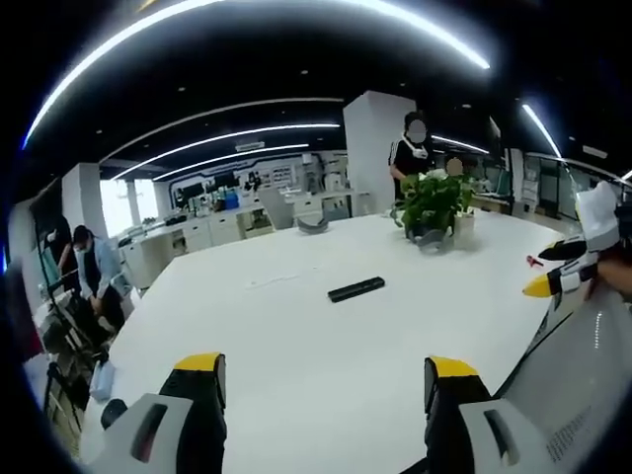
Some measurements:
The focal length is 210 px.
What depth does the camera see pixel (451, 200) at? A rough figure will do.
70 cm
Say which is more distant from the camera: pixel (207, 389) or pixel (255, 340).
pixel (255, 340)
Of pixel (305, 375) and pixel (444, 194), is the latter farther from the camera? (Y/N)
Y
